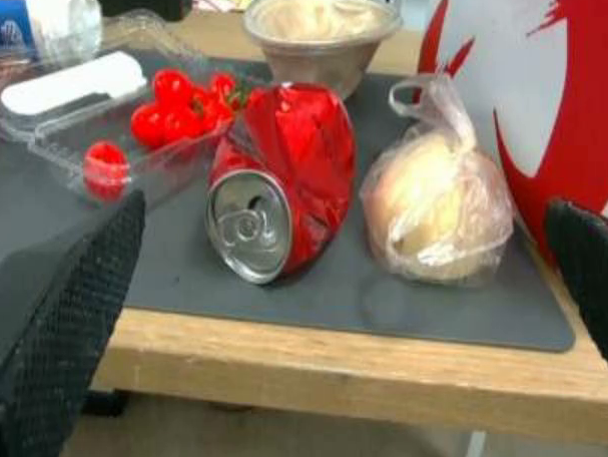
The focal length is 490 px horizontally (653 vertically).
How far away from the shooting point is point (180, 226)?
0.314 metres

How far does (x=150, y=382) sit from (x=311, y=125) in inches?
6.24

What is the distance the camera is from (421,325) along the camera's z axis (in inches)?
10.50

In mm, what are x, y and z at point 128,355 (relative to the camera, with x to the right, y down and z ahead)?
(-87, 47, 243)

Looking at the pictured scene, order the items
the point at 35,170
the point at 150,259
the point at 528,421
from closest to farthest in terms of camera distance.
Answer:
the point at 528,421 → the point at 150,259 → the point at 35,170

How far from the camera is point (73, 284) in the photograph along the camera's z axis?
88 millimetres

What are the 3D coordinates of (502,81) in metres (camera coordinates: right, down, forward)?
(0.137, -0.077, 0.333)

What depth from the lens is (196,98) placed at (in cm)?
38.8

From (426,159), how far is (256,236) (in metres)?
0.106

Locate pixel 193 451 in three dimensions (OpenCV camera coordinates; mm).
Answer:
(-254, 381, 1137)

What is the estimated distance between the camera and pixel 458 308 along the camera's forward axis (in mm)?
278

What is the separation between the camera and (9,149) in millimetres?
370

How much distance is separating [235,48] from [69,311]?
57.9 centimetres

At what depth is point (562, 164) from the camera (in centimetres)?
28.8

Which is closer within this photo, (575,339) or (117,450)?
(575,339)

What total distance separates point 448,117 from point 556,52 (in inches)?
2.67

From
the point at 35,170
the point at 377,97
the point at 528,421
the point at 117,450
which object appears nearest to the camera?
the point at 528,421

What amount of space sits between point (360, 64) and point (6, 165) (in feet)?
0.979

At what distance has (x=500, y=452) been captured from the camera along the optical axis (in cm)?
118.8

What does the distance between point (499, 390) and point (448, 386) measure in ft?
0.080

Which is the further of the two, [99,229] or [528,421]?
[528,421]

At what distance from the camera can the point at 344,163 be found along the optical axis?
1.135ft

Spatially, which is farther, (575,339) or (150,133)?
(150,133)
